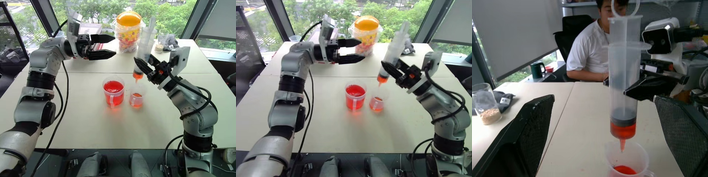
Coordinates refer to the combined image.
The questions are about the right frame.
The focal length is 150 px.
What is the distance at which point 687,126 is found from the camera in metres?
0.069

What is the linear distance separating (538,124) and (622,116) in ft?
0.464

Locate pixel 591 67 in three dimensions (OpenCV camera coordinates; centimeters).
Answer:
(0.8, -15.3, 106.7)

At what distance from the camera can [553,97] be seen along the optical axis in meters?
0.105

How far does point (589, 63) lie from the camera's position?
1.056 metres

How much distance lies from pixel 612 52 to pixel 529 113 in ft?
0.415

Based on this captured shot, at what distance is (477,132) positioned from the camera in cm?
45.7

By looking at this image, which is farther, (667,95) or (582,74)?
(582,74)

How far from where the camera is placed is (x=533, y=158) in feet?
0.226

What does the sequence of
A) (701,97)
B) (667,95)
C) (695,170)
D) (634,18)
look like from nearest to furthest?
(695,170) → (634,18) → (667,95) → (701,97)

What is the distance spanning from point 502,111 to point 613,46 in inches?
21.11

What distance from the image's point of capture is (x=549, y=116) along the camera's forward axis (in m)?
0.092

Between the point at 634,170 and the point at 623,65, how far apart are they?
0.222 m

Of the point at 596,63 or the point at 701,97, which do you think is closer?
the point at 701,97

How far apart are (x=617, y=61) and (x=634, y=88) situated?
37 mm

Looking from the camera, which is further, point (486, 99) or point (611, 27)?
point (486, 99)

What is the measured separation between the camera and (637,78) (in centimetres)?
17.7

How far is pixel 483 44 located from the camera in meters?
0.876

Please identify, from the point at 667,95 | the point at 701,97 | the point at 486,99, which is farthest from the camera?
the point at 486,99

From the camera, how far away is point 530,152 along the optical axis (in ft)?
0.217

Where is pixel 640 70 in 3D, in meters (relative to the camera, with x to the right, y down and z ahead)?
(0.074, -0.027, 0.216)

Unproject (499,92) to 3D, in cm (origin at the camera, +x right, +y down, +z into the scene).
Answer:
(-39.1, 1.6, 61.9)

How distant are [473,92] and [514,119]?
0.506 meters
